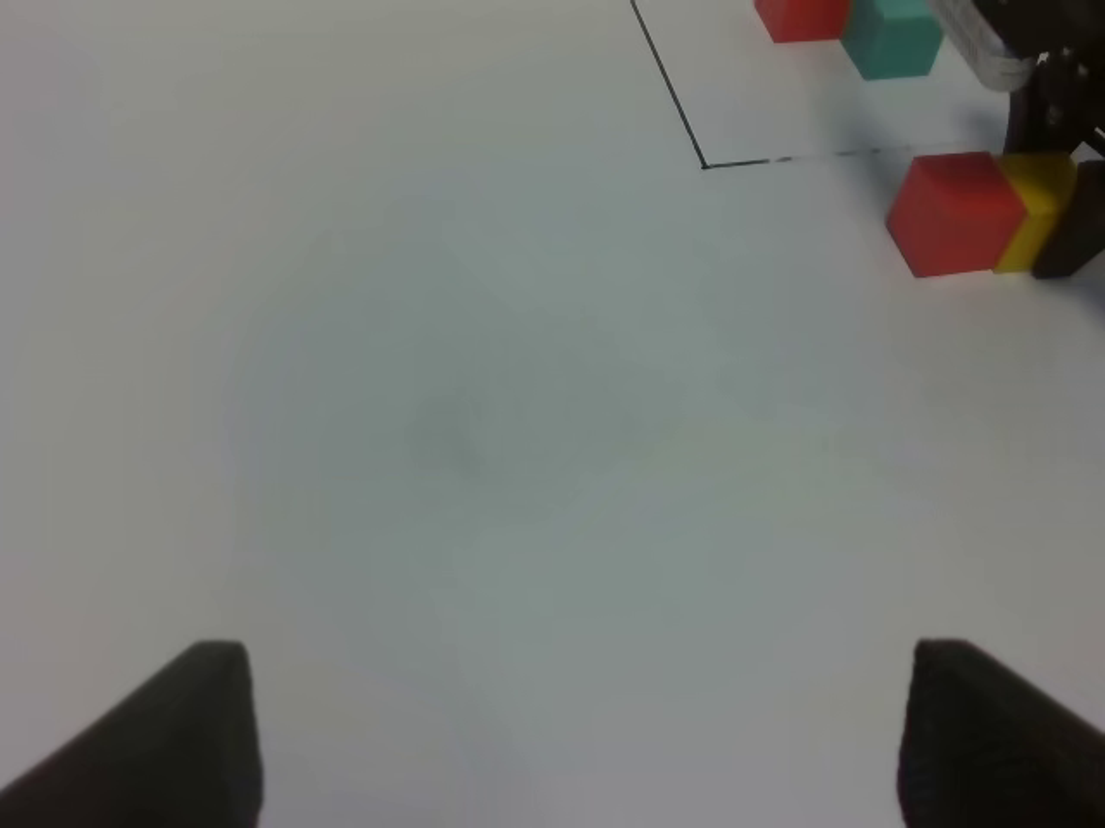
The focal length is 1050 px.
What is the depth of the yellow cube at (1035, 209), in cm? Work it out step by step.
True size ≈ 4.8 cm
Opposite edges: (1035, 261), (1037, 155)
Size in pixels = sqrt((1037 - 1035)^2 + (261 - 155)^2) = 106 px
Distance from the camera = focal length * true size / size in pixels = 1050 * 4.8 / 106 = 47.5 cm
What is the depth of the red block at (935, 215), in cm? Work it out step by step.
True size ≈ 6.2 cm
Opposite edges: (887, 220), (1023, 206)
Size in pixels = sqrt((1023 - 887)^2 + (220 - 206)^2) = 137 px
Distance from the camera = focal length * true size / size in pixels = 1050 * 6.2 / 137 = 47.5 cm
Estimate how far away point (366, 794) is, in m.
0.346
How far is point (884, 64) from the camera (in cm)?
58.0
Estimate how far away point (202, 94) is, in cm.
55.8
